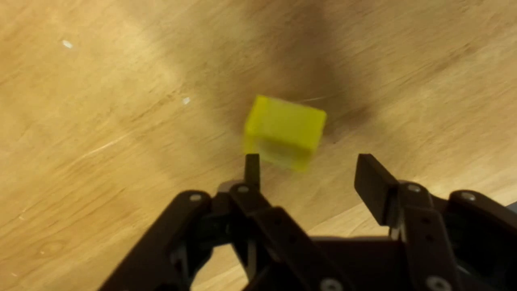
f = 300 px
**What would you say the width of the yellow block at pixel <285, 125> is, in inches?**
1.8

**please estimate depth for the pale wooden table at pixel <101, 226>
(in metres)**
0.240

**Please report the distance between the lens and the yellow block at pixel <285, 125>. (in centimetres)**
16.6

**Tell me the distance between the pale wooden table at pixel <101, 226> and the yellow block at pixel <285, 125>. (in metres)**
0.177

